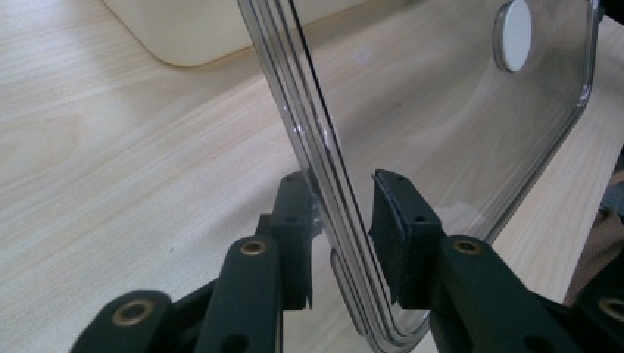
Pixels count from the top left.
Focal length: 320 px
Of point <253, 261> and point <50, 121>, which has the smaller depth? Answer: Point <253, 261>.
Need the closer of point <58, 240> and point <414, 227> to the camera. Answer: Point <414, 227>.
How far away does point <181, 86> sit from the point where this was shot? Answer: 7.8 inches.
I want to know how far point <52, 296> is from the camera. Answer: 5.1 inches.
